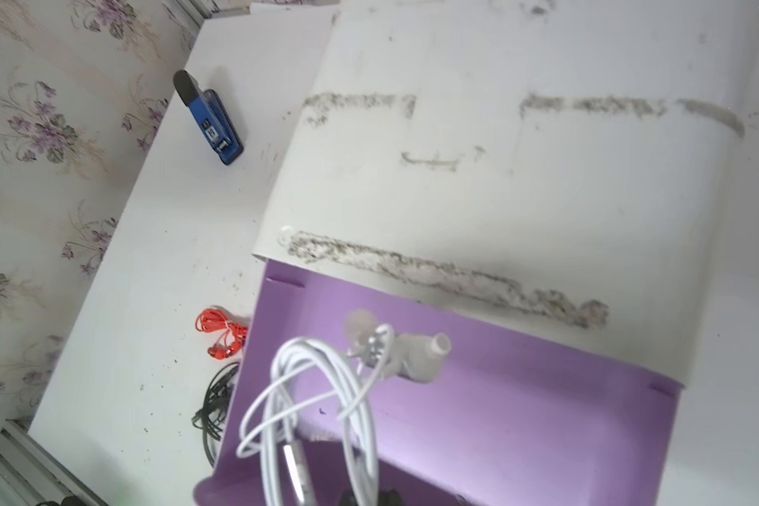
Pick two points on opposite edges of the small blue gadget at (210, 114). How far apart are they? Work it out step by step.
Physical size ≈ 15.3 cm
Endpoints: (182, 70), (237, 157)
Size in pixels = √((237 − 182)² + (157 − 70)²) = 103 px
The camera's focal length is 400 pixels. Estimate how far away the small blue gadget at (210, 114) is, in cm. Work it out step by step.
Depth = focal length × physical size ÷ size in pixels = 400 × 15.3 ÷ 103 = 59.4 cm
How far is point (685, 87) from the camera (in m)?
0.136
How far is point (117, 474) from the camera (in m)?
0.496
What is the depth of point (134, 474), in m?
0.485
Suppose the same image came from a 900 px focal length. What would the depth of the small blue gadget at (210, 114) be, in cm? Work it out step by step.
Depth = focal length × physical size ÷ size in pixels = 900 × 15.3 ÷ 103 = 133.7 cm
